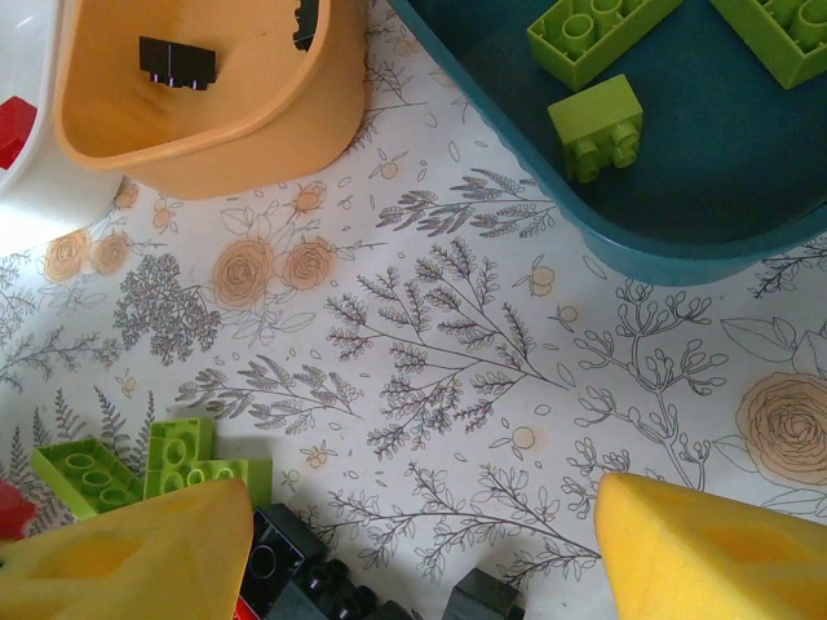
[request] how far do I still have to push forward to be even with the dark teal tray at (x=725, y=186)
(Unit: mm)
[reply] 134 millimetres
[request] L/R offset to the dark teal tray from the tips? (Unit: mm)
[reply] right by 125 millimetres
